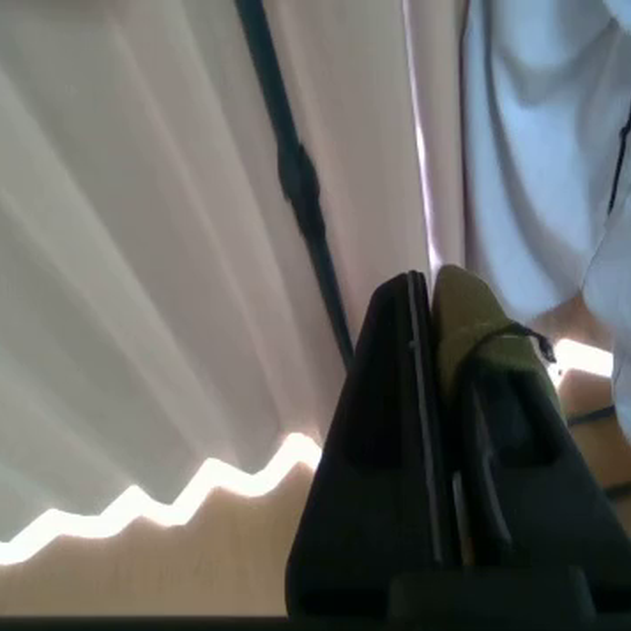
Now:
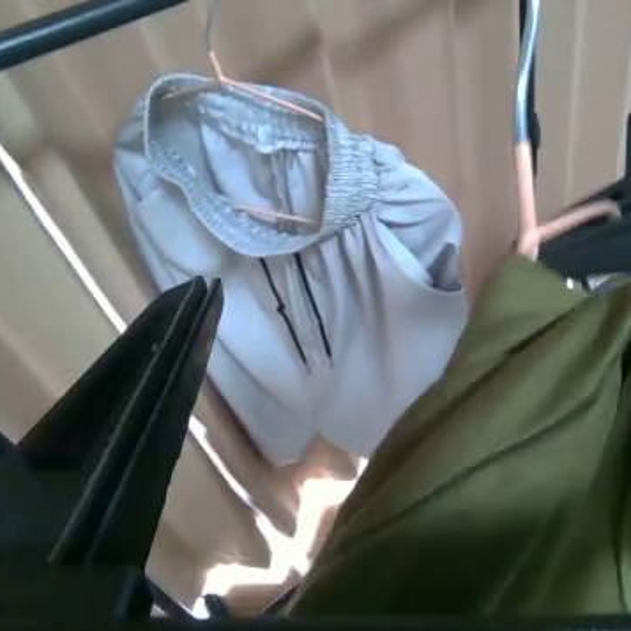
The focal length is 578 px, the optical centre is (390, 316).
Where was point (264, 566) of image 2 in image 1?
hidden
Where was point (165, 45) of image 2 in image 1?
out of view
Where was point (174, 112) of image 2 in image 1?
out of view
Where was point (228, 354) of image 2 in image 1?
[503, 185]
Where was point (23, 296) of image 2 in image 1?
[359, 35]
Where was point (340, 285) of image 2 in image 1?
out of view
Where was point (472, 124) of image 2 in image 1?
out of view
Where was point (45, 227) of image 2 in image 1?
out of view
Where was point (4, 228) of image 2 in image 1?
out of view
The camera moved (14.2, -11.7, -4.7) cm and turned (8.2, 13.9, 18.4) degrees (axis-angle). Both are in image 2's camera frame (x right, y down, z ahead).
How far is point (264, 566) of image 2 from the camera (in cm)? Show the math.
In image 1: hidden, so can't triangulate
Depth by eye ≈ 115.2 cm
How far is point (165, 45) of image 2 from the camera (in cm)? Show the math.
In image 1: out of view, so can't triangulate
Depth by eye ≈ 53.8 cm
